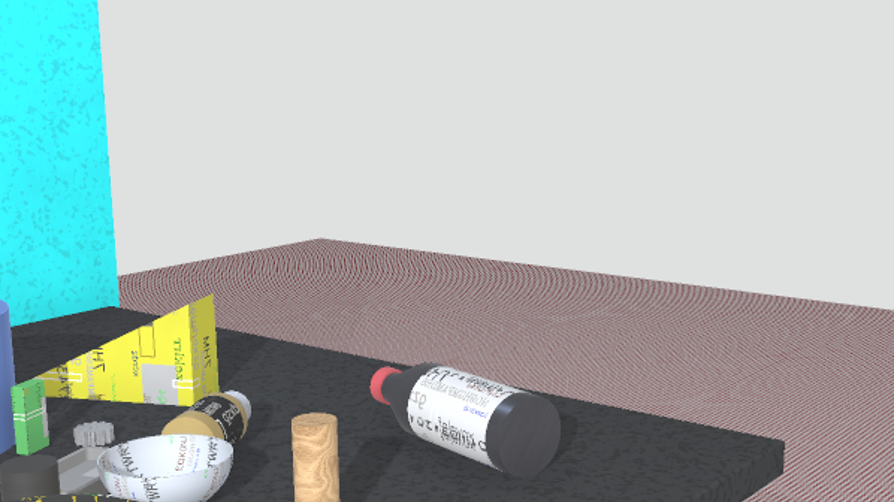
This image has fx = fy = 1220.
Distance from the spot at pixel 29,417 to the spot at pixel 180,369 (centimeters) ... 15.3
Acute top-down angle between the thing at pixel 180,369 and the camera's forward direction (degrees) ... 74
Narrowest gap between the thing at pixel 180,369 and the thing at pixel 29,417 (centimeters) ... 12.1
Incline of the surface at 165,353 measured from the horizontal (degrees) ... 90
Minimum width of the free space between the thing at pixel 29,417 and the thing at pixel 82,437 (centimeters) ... 1.9
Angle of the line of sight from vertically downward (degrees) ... 80
